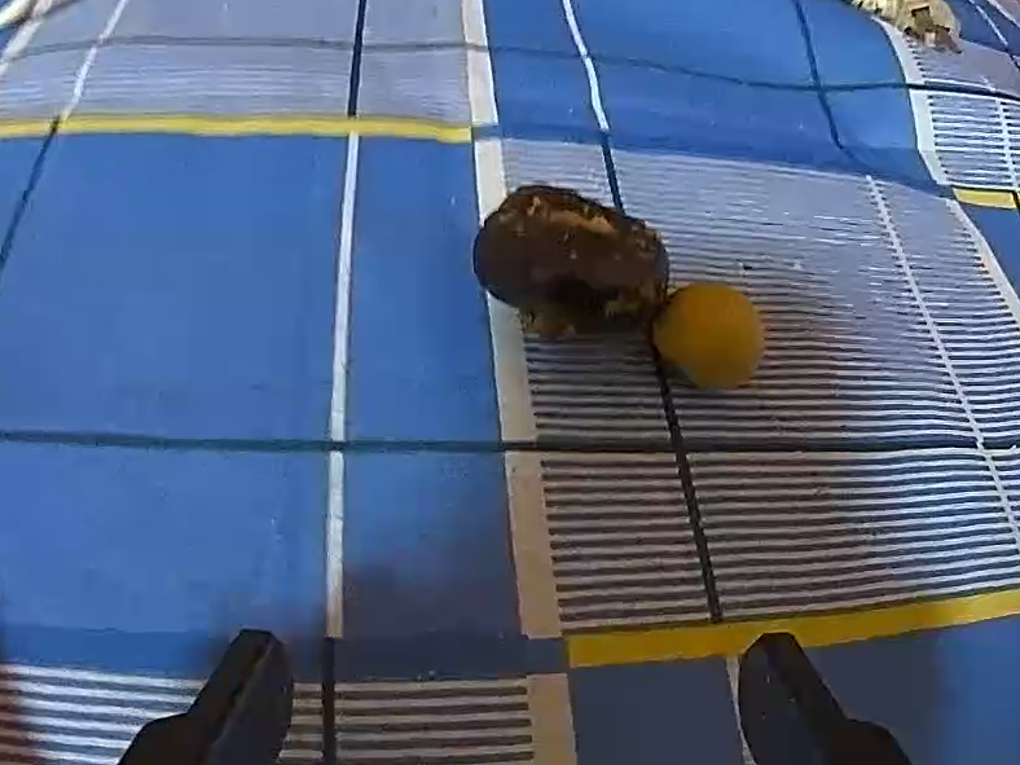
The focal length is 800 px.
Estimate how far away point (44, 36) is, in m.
0.228
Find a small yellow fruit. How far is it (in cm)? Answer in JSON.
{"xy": [708, 334], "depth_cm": 17.7}
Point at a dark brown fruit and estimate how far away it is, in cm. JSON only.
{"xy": [568, 260], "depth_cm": 17.1}
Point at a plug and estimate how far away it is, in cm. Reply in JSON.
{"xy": [915, 14], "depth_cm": 29.9}
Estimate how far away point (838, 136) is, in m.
0.261
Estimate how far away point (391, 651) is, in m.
0.145
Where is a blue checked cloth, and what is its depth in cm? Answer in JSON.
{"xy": [210, 306], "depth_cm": 18.1}
